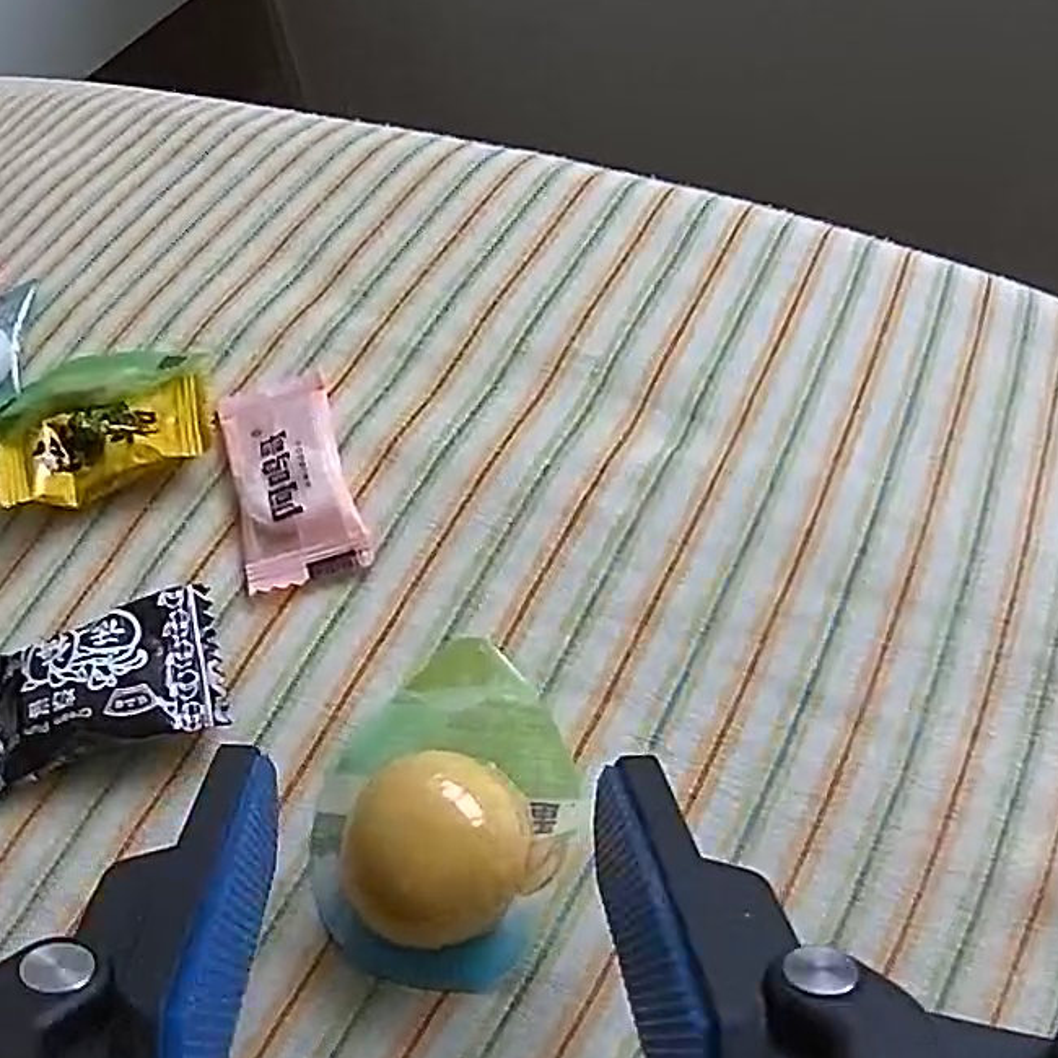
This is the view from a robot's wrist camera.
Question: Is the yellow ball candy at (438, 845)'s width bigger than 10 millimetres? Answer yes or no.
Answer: yes

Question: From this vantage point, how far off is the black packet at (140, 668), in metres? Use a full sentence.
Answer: The estimated depth of the black packet at (140, 668) from the camera is 0.160 metres.

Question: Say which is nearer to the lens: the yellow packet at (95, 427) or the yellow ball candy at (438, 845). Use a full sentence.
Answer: Comparing the yellow packet at (95, 427) with the yellow ball candy at (438, 845), the nearer to the camera is the yellow ball candy.

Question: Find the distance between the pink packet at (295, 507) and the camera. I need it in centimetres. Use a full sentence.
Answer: The pink packet at (295, 507) lies at roughly 17.9 centimetres from the camera.

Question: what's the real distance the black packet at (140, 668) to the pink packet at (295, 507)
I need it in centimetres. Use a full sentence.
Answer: Taking depth into account, the black packet at (140, 668) and the pink packet at (295, 507) are 4.0 centimetres apart.

